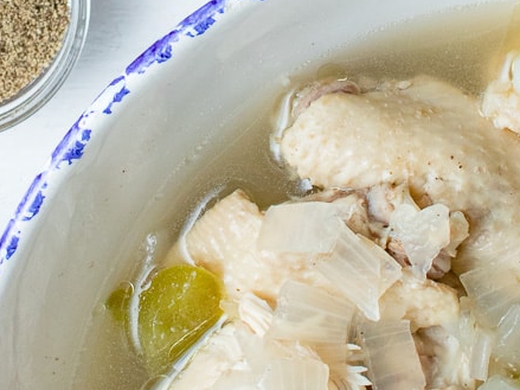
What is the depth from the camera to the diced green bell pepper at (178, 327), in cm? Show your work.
Edges: (219, 280), (141, 358)
Physical size across the view ~ 2.6 cm
Size in pixels = sqrt((219 - 141)**2 + (358 - 280)**2) = 110 px
Focal length ~ 3700 px
Depth = focal length * physical size / size in pixels = 3700 * 2.6 / 110 = 87.5 cm
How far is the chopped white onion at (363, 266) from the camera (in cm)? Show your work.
Edges: (317, 257), (380, 298)
Physical size across the view ~ 1.7 cm
Size in pixels = sqrt((380 - 317)**2 + (298 - 257)**2) = 75 px
Depth = focal length * physical size / size in pixels = 3700 * 1.7 / 75 = 83.9 cm
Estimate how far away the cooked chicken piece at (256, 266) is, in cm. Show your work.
Edges: (178, 241), (329, 252)
Physical size across the view ~ 3.5 cm
Size in pixels = sqrt((329 - 178)**2 + (252 - 241)**2) = 151 px
Depth = focal length * physical size / size in pixels = 3700 * 3.5 / 151 = 85.8 cm
